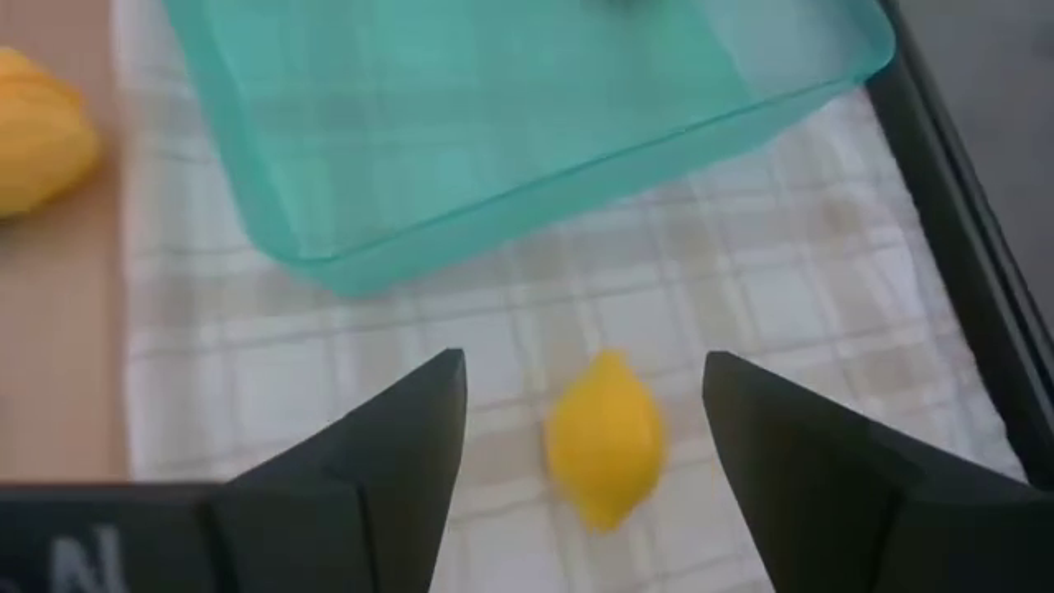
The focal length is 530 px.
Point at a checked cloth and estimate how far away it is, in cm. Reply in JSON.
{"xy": [774, 282], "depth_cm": 25.1}
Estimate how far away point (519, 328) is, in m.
0.220
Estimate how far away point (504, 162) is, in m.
0.241
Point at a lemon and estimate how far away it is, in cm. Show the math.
Pixel: (605, 435)
Opposite edges: (561, 397), (653, 489)
Span in the image = √((653 - 561)² + (489 - 397)²) = 130 px
True span ≈ 4.3 cm
Distance from the camera = focal length · true span / span in the image = 530 · 4.3 / 130 = 17.5 cm
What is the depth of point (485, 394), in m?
0.210
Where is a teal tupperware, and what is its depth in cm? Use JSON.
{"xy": [493, 114], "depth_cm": 24.6}
